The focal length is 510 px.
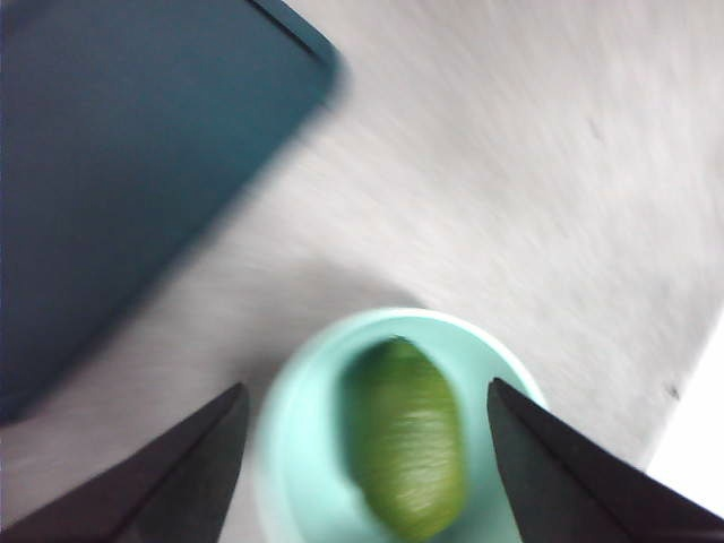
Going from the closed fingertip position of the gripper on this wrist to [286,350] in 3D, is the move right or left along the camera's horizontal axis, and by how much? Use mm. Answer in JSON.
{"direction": "left", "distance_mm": 44}

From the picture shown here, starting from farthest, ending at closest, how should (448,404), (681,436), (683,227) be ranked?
(683,227)
(681,436)
(448,404)

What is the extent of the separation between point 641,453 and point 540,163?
177 mm

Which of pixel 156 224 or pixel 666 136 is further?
pixel 666 136

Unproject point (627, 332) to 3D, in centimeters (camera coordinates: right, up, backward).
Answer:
(15.0, -3.5, -30.1)

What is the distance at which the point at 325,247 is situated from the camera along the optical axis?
0.28 m

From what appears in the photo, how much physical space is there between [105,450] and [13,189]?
0.449ft

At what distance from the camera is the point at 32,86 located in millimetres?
270

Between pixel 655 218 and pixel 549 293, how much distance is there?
9.2 centimetres

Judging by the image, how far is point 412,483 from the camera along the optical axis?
8.19 inches

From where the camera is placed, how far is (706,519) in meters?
0.07

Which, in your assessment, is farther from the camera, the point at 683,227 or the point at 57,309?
the point at 683,227

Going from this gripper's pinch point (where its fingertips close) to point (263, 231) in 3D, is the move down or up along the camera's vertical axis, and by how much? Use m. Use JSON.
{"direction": "up", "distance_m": 0.052}

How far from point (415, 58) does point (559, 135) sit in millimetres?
103

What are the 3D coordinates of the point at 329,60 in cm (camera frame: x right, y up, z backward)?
(-2.4, 12.6, -30.7)

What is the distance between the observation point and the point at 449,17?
33.1 cm

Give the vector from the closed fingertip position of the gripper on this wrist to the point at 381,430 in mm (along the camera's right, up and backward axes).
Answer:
(4, -37, -92)

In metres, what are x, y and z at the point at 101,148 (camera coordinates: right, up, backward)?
(-0.140, 0.064, -0.269)

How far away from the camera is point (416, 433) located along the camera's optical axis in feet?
0.69

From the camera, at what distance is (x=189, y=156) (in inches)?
10.90

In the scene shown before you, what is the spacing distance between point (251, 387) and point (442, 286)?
0.12 m

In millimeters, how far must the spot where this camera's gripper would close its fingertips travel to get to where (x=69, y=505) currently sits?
66

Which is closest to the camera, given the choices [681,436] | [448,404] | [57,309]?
[448,404]

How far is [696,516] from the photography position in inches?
2.74

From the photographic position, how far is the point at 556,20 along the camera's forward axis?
1.137 feet

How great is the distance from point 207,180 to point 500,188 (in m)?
0.17
